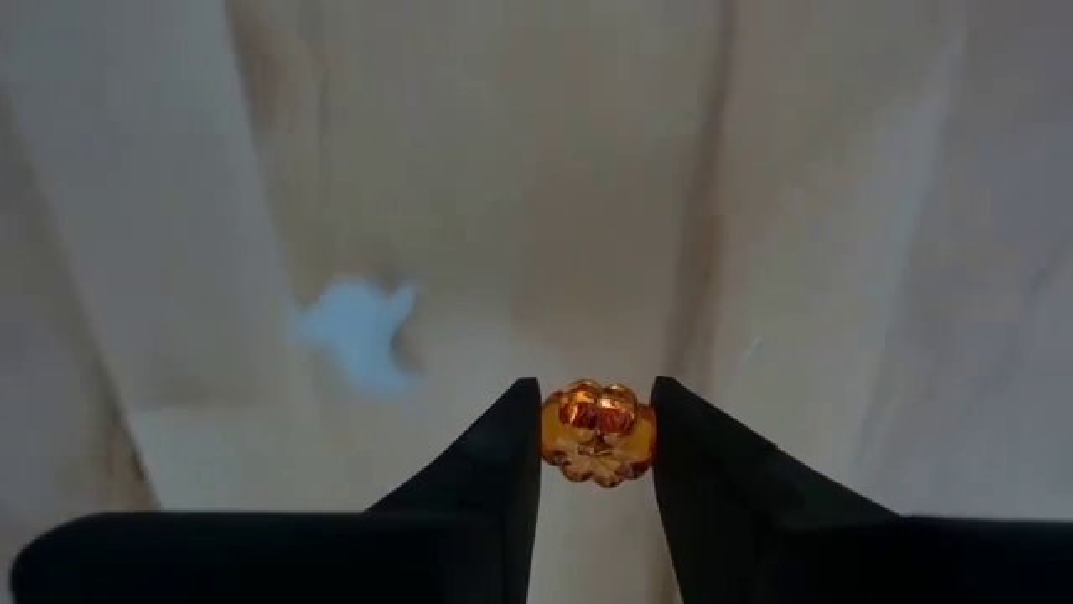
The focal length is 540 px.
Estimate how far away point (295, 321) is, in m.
0.119
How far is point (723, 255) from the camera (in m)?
0.119
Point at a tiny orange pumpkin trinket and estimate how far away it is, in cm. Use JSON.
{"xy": [597, 432], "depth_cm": 10.5}
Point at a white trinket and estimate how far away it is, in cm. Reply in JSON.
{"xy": [357, 329], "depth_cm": 12.0}
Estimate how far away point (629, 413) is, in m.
0.103
